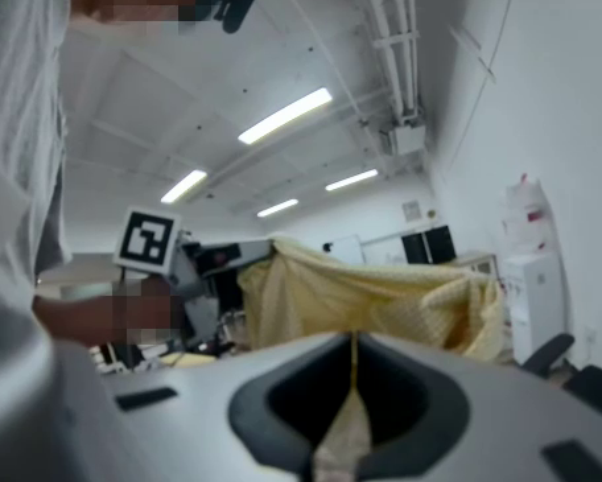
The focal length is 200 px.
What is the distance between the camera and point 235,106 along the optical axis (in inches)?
109.71

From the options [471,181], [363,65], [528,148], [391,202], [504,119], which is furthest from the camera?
[391,202]

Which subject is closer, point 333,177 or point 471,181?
point 471,181

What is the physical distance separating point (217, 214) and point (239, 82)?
153.14 inches

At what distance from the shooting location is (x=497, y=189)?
120.4 centimetres

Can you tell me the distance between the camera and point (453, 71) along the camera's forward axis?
3.903 ft

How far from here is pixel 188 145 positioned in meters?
3.474

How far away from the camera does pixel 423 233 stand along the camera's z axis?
228.2 centimetres

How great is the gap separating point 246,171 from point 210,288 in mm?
4731

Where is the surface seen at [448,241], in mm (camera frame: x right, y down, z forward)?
(1860, 9, 2088)

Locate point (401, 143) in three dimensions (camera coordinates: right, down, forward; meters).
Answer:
(1.709, -1.757, 2.975)

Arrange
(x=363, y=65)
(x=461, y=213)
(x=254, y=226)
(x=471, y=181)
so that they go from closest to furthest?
(x=471, y=181)
(x=363, y=65)
(x=461, y=213)
(x=254, y=226)

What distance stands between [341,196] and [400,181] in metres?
1.798

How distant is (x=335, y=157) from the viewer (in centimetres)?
445.7

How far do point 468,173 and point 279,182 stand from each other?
14.817 feet

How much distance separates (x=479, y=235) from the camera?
192.9 centimetres

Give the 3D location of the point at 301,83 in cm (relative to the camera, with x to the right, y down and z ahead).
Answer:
(-10.6, -227.5, 249.5)

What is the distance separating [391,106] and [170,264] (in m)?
3.270

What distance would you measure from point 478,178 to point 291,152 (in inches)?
137.55

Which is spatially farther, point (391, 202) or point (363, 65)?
point (391, 202)

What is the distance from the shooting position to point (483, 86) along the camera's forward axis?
2.776ft

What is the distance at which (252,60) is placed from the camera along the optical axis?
204.2cm

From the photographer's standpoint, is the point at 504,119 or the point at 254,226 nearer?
the point at 504,119
